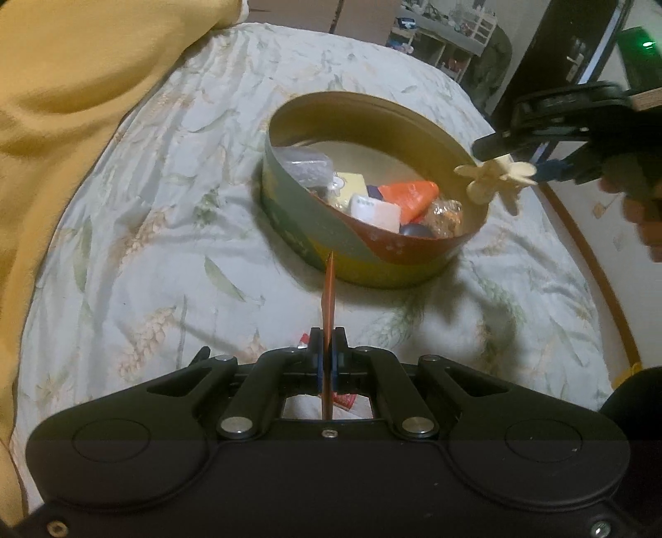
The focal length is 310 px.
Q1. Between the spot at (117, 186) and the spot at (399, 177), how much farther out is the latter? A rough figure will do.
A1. 16 centimeters

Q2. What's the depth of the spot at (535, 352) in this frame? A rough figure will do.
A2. 33 centimeters

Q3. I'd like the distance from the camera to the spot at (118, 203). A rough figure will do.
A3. 29 centimeters

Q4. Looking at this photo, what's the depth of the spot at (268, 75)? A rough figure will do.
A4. 55 centimeters

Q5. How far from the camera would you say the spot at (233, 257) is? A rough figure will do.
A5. 30 centimeters

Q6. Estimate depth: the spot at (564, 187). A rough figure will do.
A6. 192 centimeters

